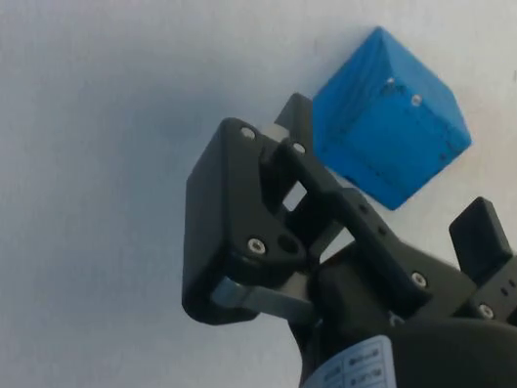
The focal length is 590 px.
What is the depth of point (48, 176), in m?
0.321
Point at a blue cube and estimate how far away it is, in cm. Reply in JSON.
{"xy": [389, 127], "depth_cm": 24.6}
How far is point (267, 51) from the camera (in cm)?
27.8
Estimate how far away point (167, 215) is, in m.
0.341
